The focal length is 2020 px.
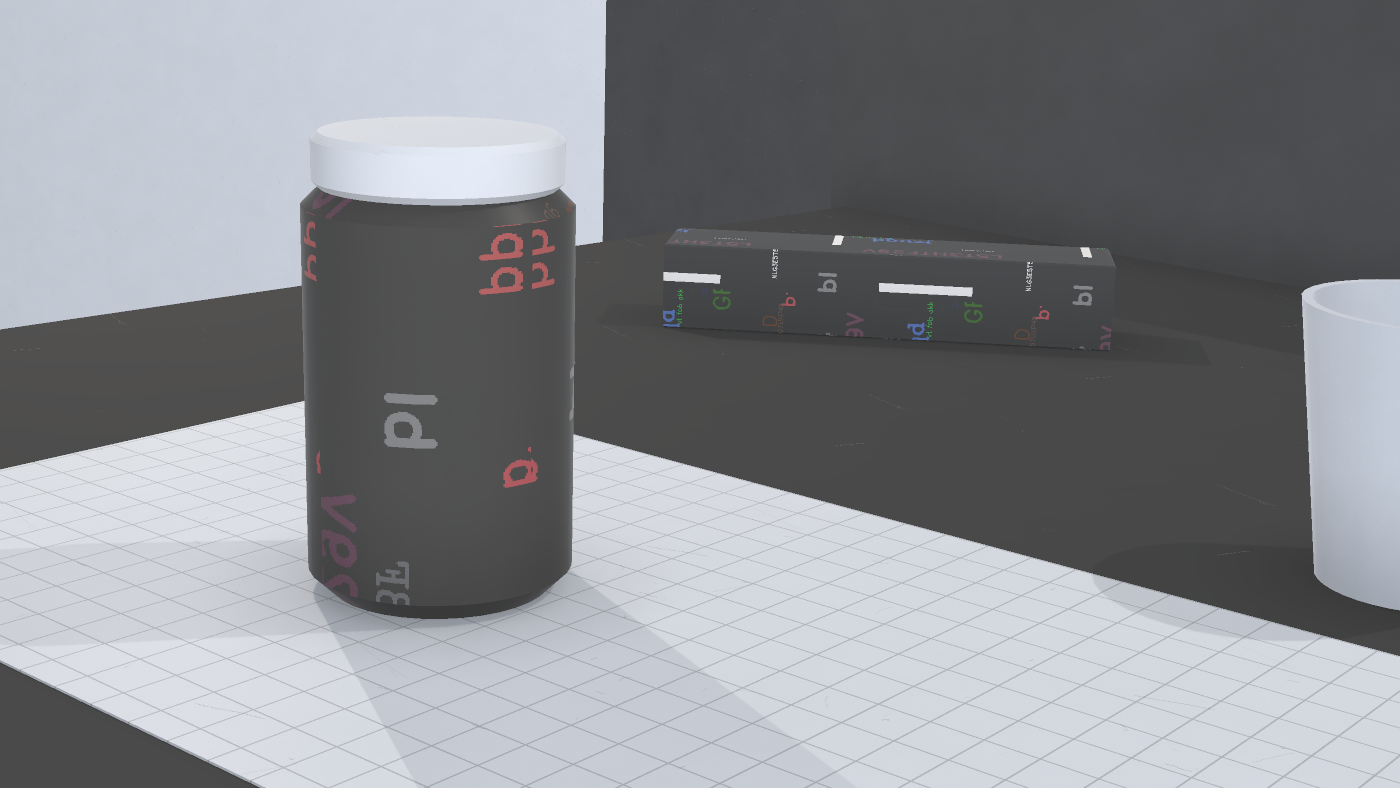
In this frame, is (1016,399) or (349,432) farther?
(1016,399)

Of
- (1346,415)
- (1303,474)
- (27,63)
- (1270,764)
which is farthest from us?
(27,63)

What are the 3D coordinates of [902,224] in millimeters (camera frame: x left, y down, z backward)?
(-120, -100, -1193)

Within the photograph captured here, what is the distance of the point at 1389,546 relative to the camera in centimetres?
57.4

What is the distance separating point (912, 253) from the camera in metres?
0.89

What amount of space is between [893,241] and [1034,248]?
64 millimetres

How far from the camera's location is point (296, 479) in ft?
2.20

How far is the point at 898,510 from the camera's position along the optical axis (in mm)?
657

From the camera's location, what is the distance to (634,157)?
7.396 feet

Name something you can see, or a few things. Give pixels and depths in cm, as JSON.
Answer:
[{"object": "box", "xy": [889, 288], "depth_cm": 89.1}]

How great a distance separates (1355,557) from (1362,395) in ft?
0.16

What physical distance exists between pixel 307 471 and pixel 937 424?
28.3 centimetres

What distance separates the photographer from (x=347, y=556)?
1.793ft

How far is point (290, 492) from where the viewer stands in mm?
656

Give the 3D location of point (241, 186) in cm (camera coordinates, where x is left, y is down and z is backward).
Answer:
(82.8, -37.5, -365.0)

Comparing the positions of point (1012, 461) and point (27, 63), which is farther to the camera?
point (27, 63)

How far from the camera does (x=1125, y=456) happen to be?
0.73 m

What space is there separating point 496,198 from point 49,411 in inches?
11.64
